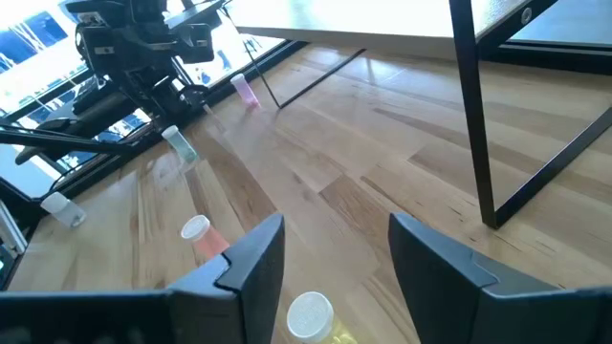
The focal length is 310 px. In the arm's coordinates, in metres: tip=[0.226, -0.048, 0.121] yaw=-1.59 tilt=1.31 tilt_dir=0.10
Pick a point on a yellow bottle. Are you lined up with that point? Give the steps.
Yellow bottle: at (311, 315)
Going straight down, the gripper lands: below the picture
Offset right in the picture ≈ -0.044 m
Offset up in the picture ≈ 0.012 m
Picture right, in the arm's axes = (cos(yaw), sin(yaw)) = (cos(-1.59), sin(-1.59)) = (-0.019, -1.000)
Picture up, in the arm's axes = (-sin(yaw), cos(yaw)) = (1.000, -0.019)
Move = offset right × picture right + offset up × picture up = -0.044 × (-0.019, -1.000) + 0.012 × (1.000, -0.019) = (0.013, 0.044) m
Goal = tip + move = (0.226, -0.048) + (0.013, 0.044) = (0.239, -0.004) m
Distance to move = √(0.013² + 0.044²) = 0.046 m
Lined up (within 0.02 m)? 0.046 ≥ 0.02, so no
